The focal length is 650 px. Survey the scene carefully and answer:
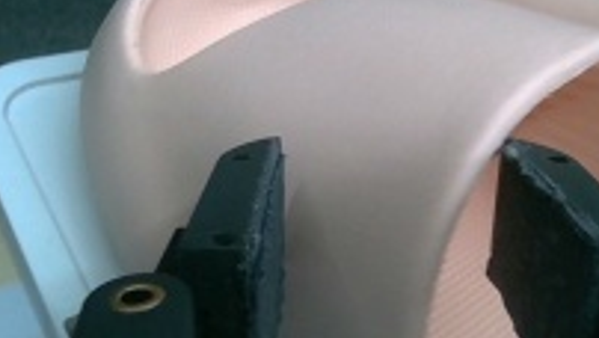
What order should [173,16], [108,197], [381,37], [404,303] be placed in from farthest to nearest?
[173,16] > [108,197] > [381,37] > [404,303]

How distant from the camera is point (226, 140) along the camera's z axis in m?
0.12

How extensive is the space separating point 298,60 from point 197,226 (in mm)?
59

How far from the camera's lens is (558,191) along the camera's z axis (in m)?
0.08

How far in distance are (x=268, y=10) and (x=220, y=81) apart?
7.1cm

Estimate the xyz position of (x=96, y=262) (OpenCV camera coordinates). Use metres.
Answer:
(-0.047, 0.021, 0.152)

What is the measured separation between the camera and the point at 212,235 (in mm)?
75

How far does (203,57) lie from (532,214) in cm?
8.2

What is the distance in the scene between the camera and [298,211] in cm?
9.3

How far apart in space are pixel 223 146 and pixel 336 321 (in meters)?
0.04

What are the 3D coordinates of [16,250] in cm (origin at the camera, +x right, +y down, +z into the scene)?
(-6.5, 1.9, 15.2)

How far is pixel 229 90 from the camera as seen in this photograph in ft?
0.43

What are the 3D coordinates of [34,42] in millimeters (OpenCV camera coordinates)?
(-582, -279, 1440)

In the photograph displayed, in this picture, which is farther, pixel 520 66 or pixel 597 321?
pixel 520 66

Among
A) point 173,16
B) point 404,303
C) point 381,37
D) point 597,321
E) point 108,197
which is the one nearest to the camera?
point 597,321

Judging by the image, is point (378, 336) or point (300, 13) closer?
point (378, 336)

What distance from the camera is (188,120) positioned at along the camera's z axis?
135 mm

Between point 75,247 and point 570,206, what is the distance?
0.11m

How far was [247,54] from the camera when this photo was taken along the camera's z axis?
135 mm

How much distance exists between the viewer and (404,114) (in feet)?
0.35

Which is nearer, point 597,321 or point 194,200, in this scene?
point 597,321

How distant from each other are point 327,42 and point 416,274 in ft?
0.18

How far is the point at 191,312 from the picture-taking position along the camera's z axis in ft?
0.22
